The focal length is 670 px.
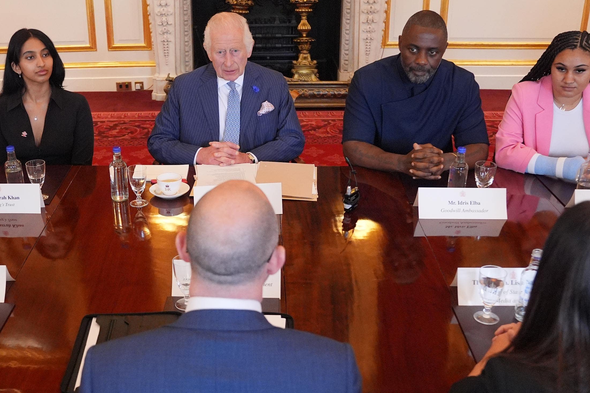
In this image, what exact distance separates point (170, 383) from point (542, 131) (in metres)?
2.22

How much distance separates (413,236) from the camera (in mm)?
2056

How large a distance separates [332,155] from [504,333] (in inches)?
127

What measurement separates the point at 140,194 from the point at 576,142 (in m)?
1.77

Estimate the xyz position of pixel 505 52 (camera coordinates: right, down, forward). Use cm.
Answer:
(178, -122, 596)

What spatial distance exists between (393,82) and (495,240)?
1.13 m

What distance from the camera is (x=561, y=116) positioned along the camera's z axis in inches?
111

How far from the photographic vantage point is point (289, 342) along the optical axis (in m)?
1.08

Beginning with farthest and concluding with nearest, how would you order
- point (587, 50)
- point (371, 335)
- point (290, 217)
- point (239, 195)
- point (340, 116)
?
point (340, 116)
point (587, 50)
point (290, 217)
point (371, 335)
point (239, 195)

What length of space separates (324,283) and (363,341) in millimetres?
269

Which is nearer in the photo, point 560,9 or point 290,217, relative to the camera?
point 290,217

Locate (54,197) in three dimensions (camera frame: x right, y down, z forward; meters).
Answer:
(-0.86, 0.00, 2.30)

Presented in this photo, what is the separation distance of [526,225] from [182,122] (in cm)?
149

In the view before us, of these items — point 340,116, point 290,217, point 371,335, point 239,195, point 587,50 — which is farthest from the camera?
point 340,116

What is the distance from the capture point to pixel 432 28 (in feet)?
9.16

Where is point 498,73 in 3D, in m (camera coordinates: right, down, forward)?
(1.73, -1.05, 6.00)

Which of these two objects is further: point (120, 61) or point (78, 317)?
point (120, 61)

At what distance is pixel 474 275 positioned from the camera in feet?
5.68

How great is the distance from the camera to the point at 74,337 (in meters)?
1.51

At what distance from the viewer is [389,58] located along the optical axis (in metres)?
3.00

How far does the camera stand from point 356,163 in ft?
9.09

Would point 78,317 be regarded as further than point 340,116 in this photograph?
No

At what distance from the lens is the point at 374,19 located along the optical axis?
18.4 ft
